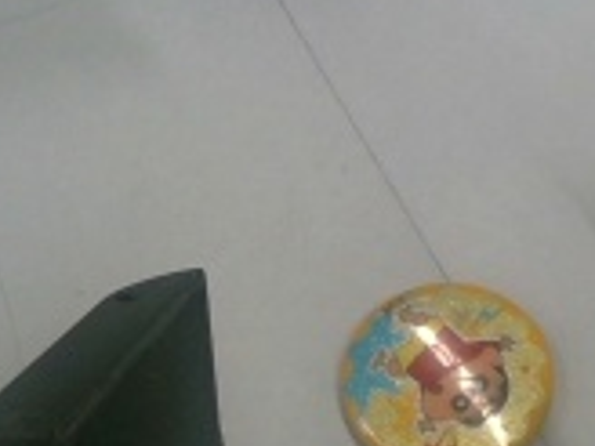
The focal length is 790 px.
The badge near 448,378 appears at a camera distance of 15.6 centimetres.
From the viewpoint of this photo, the white table near 125,110 is 22.0 centimetres away.
A string stretched from the white table near 125,110 to the badge near 448,378 would measure 11.5 centimetres.
